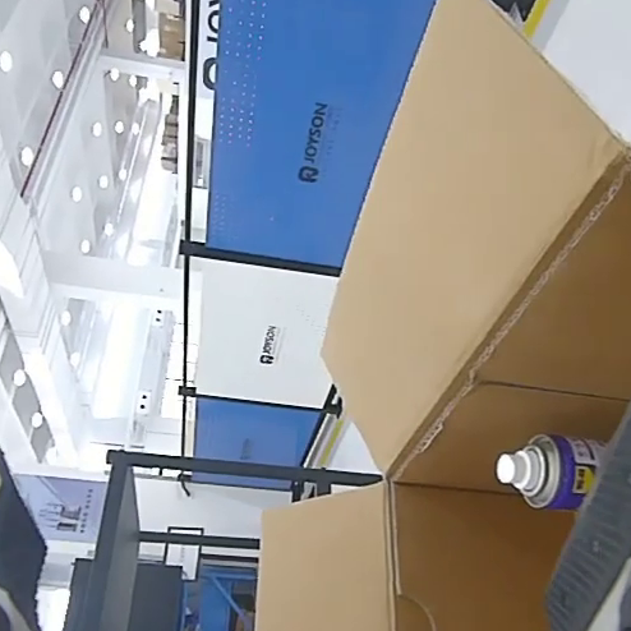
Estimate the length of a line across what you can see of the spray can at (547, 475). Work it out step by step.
True size ≈ 4.2 cm
Edges: (544, 508), (553, 435)
Size in pixels = √((553 − 544)² + (508 − 435)²) = 74 px
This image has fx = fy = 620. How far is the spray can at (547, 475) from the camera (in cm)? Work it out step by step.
Distance from the camera = focal length × true size ÷ size in pixels = 620 × 4.2 ÷ 74 = 35.2 cm
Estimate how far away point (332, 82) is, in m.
2.135
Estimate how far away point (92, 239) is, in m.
6.169
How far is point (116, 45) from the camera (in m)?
6.290
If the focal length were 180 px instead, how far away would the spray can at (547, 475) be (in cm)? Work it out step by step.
Distance from the camera = focal length × true size ÷ size in pixels = 180 × 4.2 ÷ 74 = 10.2 cm
